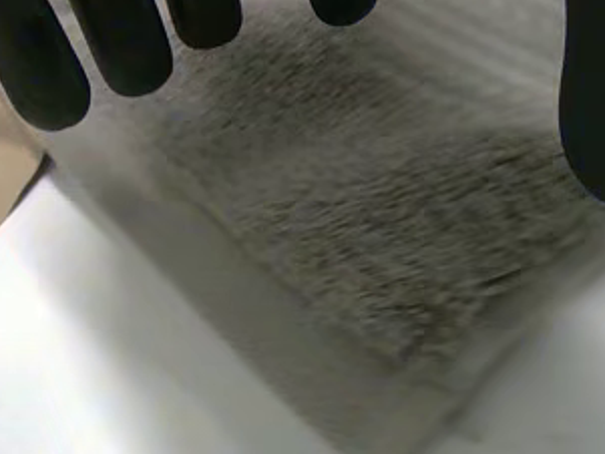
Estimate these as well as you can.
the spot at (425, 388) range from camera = 122mm
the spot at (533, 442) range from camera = 109mm
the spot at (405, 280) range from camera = 138mm
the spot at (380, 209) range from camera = 154mm
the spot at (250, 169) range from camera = 182mm
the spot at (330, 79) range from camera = 190mm
